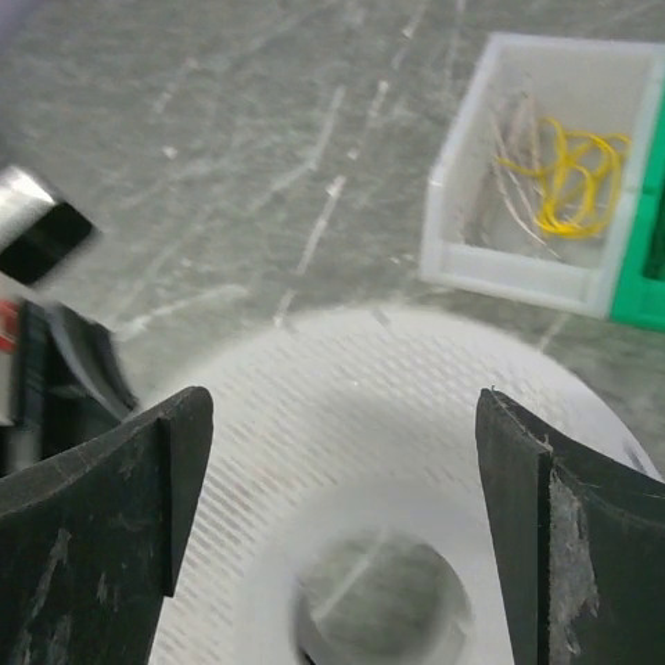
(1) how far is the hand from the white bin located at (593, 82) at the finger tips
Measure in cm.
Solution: 37.0 cm
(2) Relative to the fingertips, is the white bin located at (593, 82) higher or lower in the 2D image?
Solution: higher
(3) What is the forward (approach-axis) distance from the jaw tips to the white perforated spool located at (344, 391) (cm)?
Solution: 2.4 cm
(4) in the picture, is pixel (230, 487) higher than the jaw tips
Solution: no
